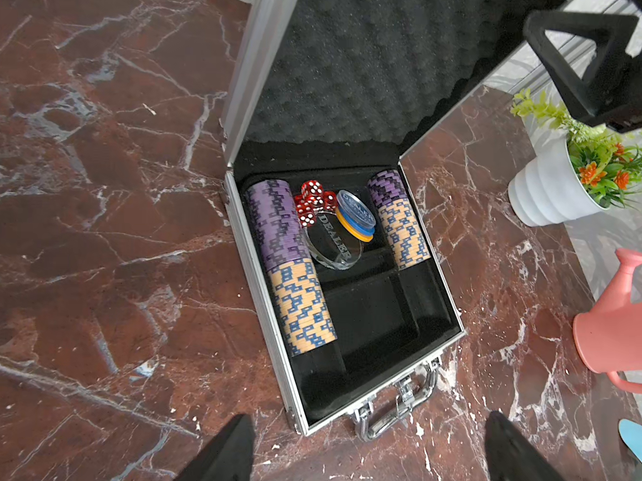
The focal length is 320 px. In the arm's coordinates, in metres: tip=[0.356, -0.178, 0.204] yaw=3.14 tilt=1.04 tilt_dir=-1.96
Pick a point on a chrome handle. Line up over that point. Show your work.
Chrome handle: at (412, 398)
Spot straight below the gripper: (226, 421)
Gap right in the picture ≈ 0.166 m
Gap up in the picture ≈ 0.018 m
Picture right, in the arm's axes = (cos(yaw), sin(yaw)) = (cos(3.14), sin(3.14)) = (-1.000, 0.002)
Picture up, in the arm's axes = (-sin(yaw), cos(yaw)) = (-0.002, -1.000)
Move = gap right * picture right + gap up * picture up = 0.166 * (-1.000, 0.002) + 0.018 * (-0.002, -1.000) = (-0.166, -0.018) m
New position = tip + move = (0.356, -0.178) + (-0.166, -0.018) = (0.190, -0.196) m
Distance to move = sqrt((-0.166)^2 + (-0.018)^2) = 0.167 m
Lined up before the move (within 0.02 m)? 0.167 >= 0.02, so no
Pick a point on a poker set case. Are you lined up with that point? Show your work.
Poker set case: at (370, 45)
Spot straight below the gripper: (226, 421)
Gap right in the picture ≈ 0.023 m
Gap up in the picture ≈ 0.220 m
Picture right, in the arm's axes = (cos(yaw), sin(yaw)) = (cos(3.14), sin(3.14)) = (-1.000, 0.002)
Picture up, in the arm's axes = (-sin(yaw), cos(yaw)) = (-0.002, -1.000)
Move = gap right * picture right + gap up * picture up = 0.023 * (-1.000, 0.002) + 0.220 * (-0.002, -1.000) = (-0.023, -0.220) m
New position = tip + move = (0.356, -0.178) + (-0.023, -0.220) = (0.333, -0.398) m
Distance to move = sqrt((-0.023)^2 + (-0.220)^2) = 0.221 m
Lined up (within 0.02 m)? 0.221 >= 0.02, so no
